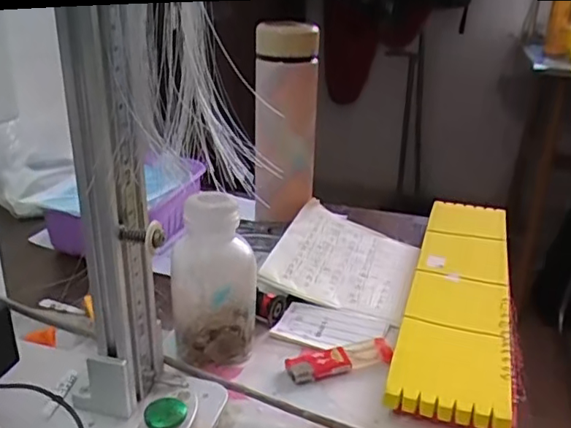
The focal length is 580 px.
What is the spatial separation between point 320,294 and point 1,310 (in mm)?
283

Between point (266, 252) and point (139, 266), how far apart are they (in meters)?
0.264

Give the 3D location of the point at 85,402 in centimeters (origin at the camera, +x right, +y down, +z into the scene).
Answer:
(-12.6, 11.8, 36.5)

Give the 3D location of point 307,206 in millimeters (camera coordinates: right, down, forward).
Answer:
(23, -8, 601)

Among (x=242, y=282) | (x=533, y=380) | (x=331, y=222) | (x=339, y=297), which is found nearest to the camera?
(x=242, y=282)

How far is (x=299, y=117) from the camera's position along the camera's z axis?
23.56 inches

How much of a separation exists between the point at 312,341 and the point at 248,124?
24.6 centimetres

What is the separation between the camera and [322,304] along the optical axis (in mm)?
513

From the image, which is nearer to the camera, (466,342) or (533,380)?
(466,342)

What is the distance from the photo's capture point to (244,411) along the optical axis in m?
0.400

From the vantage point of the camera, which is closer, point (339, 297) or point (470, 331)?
point (470, 331)

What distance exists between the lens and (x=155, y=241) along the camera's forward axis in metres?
0.319

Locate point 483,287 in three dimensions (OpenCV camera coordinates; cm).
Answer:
(17.0, 6.3, 50.2)

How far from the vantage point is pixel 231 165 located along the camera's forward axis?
2.088 ft

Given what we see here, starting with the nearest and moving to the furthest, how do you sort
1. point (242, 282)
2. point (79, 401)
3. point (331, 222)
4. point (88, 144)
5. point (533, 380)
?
point (88, 144) < point (79, 401) < point (242, 282) < point (331, 222) < point (533, 380)

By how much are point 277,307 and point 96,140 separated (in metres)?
0.239

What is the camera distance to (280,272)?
530mm

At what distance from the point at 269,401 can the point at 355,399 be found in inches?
2.53

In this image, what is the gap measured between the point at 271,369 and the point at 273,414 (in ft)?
0.161

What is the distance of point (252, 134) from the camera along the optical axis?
609mm

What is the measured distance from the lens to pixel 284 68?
542 millimetres

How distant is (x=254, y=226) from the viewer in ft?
2.028

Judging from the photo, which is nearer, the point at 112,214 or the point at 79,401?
the point at 112,214
